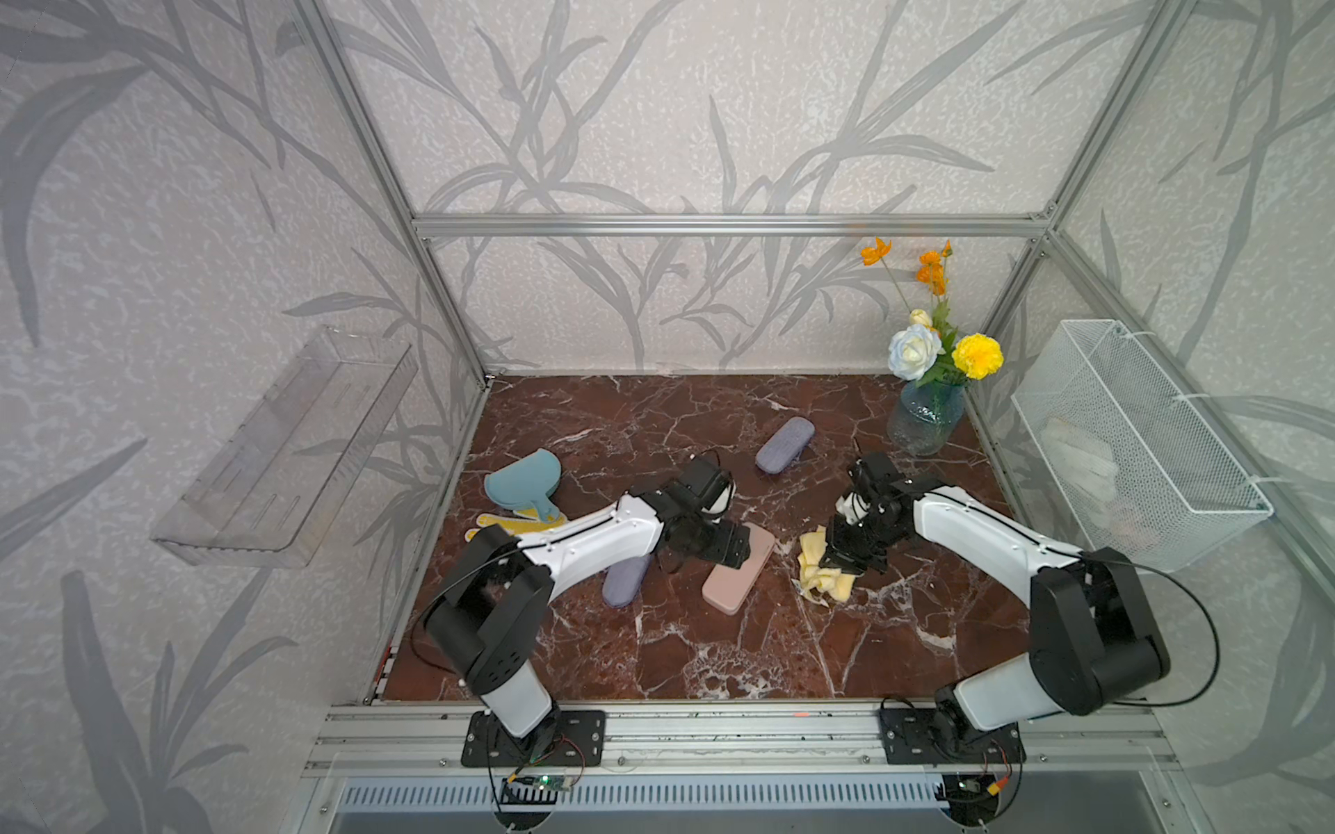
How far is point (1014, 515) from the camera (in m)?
1.010
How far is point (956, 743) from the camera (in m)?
0.668
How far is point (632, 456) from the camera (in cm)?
108.4
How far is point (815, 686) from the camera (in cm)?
80.0
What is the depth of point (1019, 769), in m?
0.719
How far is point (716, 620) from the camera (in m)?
0.870
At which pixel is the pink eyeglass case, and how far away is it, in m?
(727, 587), 0.878 m
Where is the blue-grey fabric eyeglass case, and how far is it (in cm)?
(623, 579), 87.7 cm
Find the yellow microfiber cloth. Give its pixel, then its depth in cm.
(815, 579), 81.6 cm
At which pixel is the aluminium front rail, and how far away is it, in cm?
(640, 741), 76.7 cm
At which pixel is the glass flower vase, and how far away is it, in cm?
(924, 415), 100.8 cm
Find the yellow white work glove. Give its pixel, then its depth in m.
(525, 520), 0.979 m
